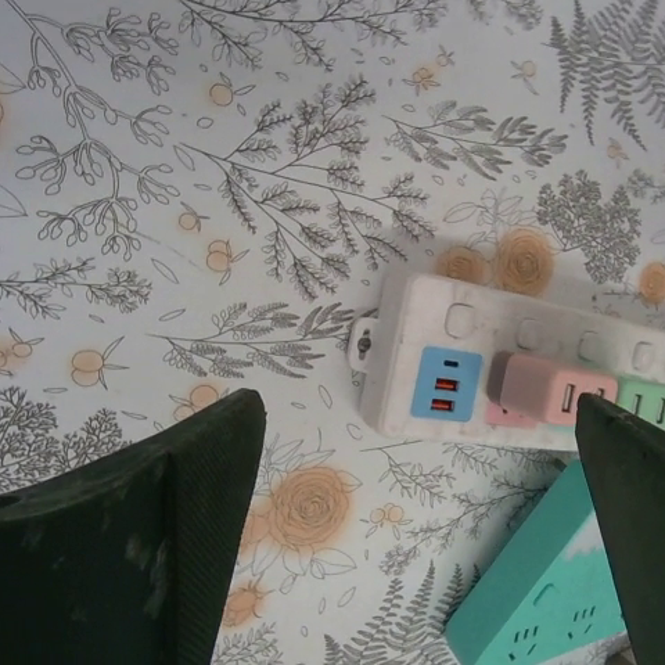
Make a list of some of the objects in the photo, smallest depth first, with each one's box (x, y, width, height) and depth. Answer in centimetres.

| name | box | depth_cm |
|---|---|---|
| pink toy block | [500, 353, 118, 74] | 23.1 |
| pink toy block | [485, 402, 51, 27] | 27.4 |
| teal toy box | [445, 463, 180, 202] | 29.2 |

